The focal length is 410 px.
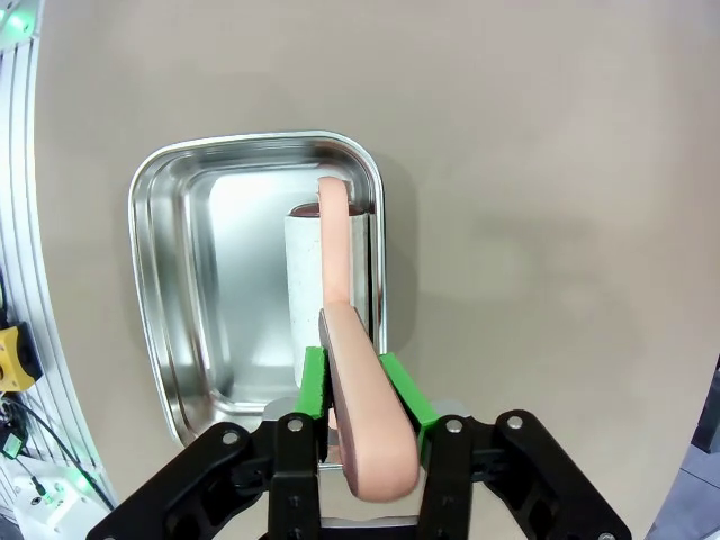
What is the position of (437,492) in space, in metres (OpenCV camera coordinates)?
(0.017, 0.047, 0.080)

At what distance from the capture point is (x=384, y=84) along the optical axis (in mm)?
227

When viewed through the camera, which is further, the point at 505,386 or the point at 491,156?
the point at 505,386

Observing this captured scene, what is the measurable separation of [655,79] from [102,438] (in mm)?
531

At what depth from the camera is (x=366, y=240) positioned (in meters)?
0.205

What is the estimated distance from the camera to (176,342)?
0.746 feet

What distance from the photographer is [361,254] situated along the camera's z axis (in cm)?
20.5

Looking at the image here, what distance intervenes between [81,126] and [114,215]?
0.228 feet

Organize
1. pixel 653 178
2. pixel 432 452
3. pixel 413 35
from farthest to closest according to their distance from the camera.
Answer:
pixel 653 178, pixel 413 35, pixel 432 452

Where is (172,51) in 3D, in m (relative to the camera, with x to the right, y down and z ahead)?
(-0.120, -0.145, 0.213)

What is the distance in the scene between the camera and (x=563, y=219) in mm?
252

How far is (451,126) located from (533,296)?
12.7 cm

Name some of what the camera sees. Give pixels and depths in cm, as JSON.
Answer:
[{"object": "lint roller", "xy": [325, 287], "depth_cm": 18.5}]

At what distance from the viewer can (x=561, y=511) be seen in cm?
7.1

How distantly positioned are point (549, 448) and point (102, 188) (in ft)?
0.925

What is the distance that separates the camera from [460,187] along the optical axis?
244 mm

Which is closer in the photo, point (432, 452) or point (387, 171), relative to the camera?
point (432, 452)

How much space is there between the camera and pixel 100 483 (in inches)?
18.36
